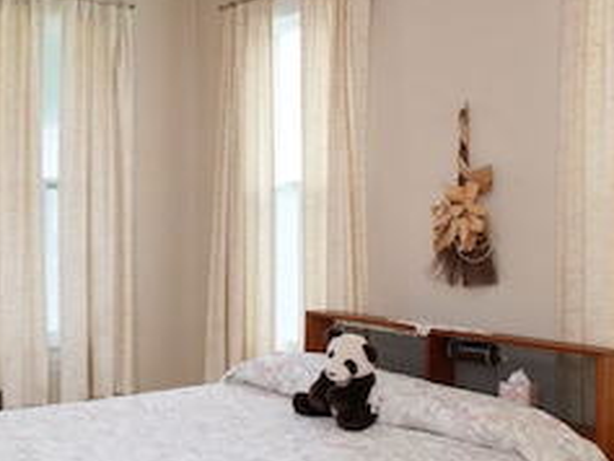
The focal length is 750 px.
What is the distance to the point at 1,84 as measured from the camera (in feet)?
12.6

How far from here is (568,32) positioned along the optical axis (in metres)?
3.25

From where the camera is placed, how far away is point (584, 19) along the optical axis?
3214 mm

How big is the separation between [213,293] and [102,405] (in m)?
1.75

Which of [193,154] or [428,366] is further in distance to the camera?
[193,154]

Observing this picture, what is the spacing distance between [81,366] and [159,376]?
735 mm

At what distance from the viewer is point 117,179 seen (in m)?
4.38

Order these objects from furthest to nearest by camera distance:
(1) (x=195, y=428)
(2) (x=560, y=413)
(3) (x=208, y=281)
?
1. (3) (x=208, y=281)
2. (2) (x=560, y=413)
3. (1) (x=195, y=428)

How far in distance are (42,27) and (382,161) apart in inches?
79.1

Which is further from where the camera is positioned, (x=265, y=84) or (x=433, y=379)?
(x=265, y=84)

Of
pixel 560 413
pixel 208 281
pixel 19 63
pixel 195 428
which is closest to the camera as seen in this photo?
pixel 195 428

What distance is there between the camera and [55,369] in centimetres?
417

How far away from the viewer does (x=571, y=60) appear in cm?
324

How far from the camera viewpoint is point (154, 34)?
470 cm

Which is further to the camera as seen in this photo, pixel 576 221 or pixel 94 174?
pixel 94 174

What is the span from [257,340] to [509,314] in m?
1.49

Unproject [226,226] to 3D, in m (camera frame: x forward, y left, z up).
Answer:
(4.55, 0.52, 0.02)

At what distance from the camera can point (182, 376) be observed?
4.88 metres

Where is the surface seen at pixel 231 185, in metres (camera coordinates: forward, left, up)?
(4.52, 0.48, 0.27)

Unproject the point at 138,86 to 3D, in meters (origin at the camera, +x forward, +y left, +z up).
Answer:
(4.63, 1.09, 0.92)

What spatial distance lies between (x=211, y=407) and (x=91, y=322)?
5.16 ft

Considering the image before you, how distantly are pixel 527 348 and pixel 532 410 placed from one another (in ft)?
1.34

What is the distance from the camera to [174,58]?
4838 mm
